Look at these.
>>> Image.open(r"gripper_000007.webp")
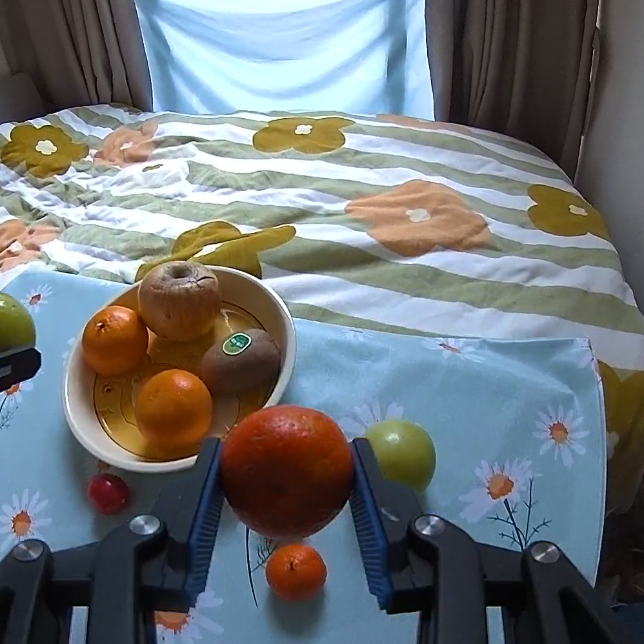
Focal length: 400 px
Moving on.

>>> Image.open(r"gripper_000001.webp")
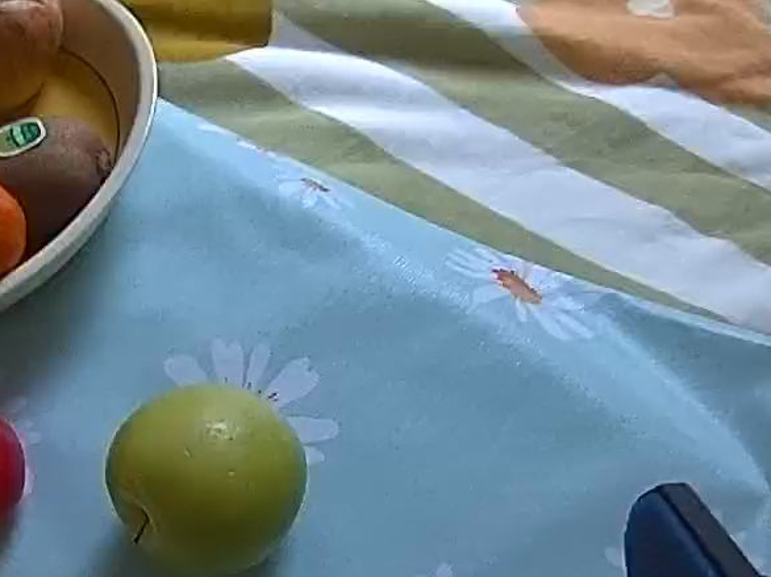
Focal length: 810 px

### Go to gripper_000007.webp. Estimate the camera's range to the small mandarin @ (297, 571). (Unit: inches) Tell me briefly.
8.1 inches.

